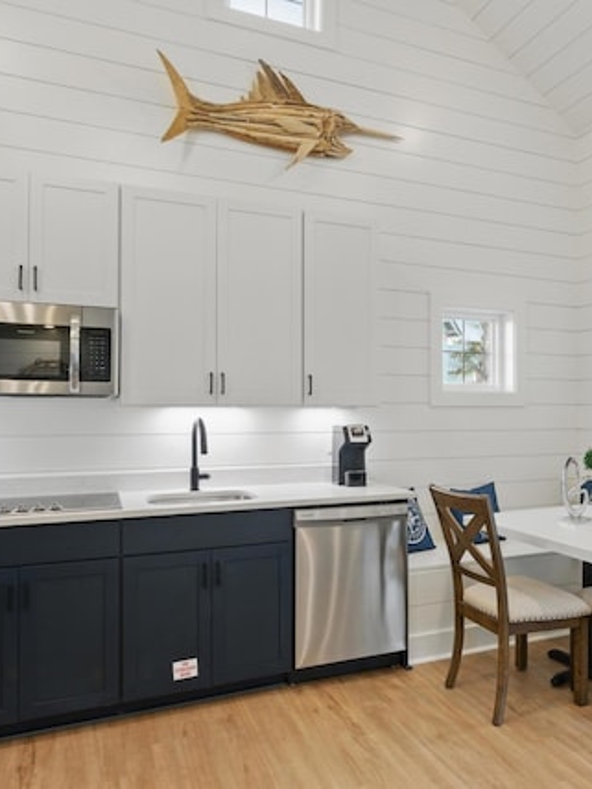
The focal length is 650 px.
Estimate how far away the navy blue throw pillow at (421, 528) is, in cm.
387.9
